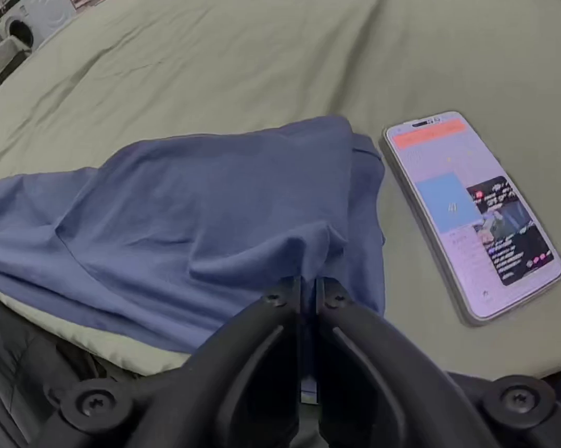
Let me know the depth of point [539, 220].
6 in
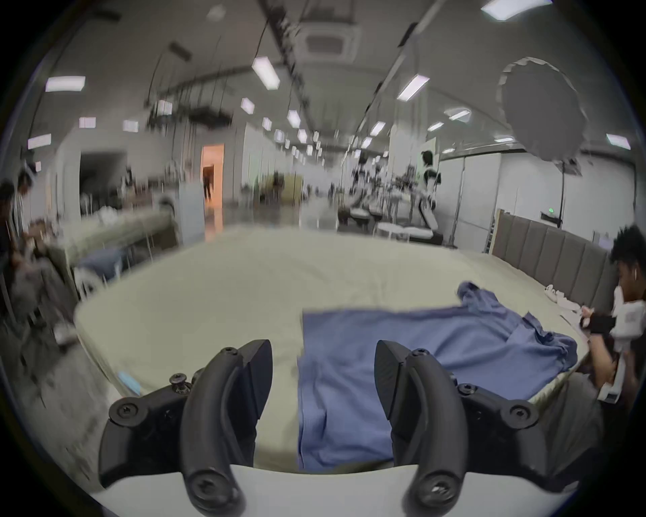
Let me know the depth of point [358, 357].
11 in
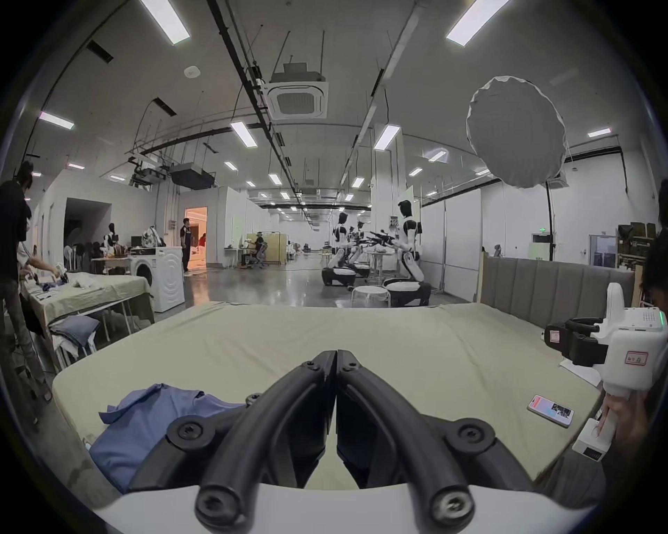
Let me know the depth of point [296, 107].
105 in
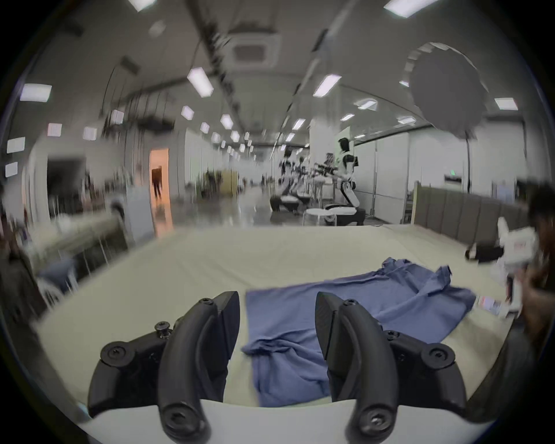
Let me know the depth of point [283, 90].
227 in
